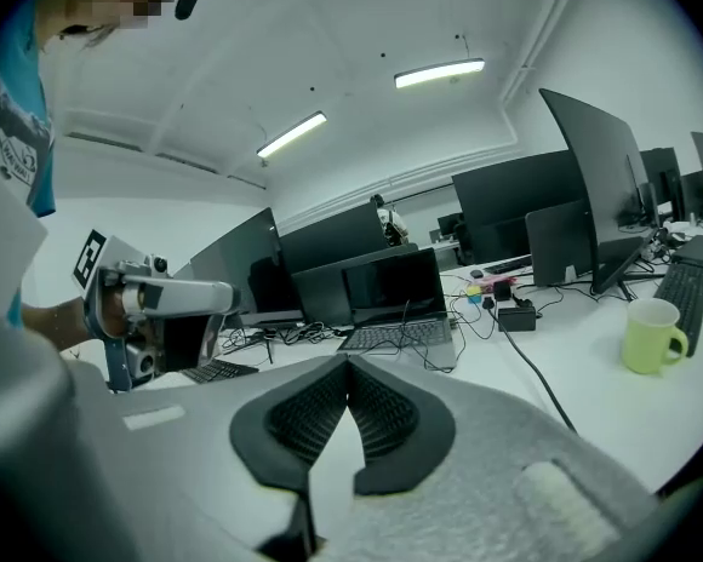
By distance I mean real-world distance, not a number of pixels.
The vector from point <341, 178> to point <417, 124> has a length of 1.65 m.
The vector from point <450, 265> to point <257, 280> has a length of 3.05 m.
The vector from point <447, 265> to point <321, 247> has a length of 2.70 m.
